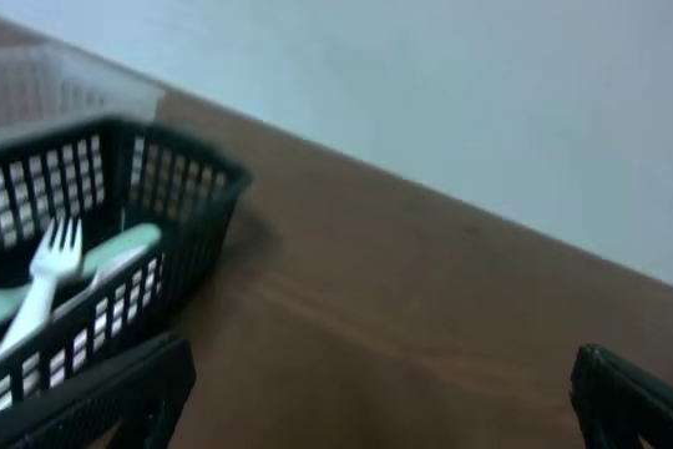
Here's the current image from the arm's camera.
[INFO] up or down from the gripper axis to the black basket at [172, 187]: down
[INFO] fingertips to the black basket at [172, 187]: 11.8in
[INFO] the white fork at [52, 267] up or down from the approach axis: down
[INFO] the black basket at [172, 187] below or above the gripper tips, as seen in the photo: above
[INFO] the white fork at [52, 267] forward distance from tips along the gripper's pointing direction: 6.1in
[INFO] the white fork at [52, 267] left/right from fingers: 8.5in left
